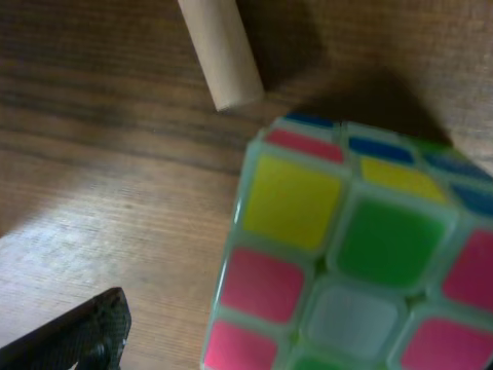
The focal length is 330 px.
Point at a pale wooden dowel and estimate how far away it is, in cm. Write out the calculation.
Position in the image: (212, 15)
Endpoints: (198, 56), (247, 39)
Span in the image = √((247 − 198)² + (56 − 39)²) = 52 px
Actual span ≈ 1.4 cm
Depth = focal length × actual span / span in the image = 330 × 1.4 / 52 = 8.9 cm
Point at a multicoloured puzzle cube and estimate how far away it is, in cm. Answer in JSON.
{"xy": [390, 262], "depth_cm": 6.0}
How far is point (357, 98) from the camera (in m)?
0.105
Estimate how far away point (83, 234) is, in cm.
14.2
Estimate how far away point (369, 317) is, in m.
0.064
